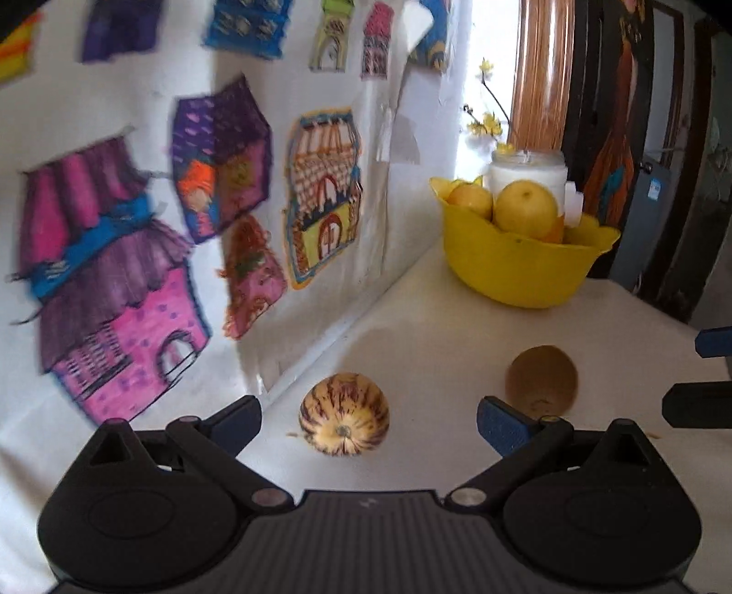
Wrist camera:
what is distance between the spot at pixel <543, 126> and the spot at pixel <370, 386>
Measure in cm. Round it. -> 40 cm
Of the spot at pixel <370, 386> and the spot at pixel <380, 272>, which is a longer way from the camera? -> The spot at pixel <380, 272>
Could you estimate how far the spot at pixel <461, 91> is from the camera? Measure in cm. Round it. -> 33 cm
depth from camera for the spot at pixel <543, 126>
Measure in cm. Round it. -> 35 cm
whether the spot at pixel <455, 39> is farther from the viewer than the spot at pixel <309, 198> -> Yes
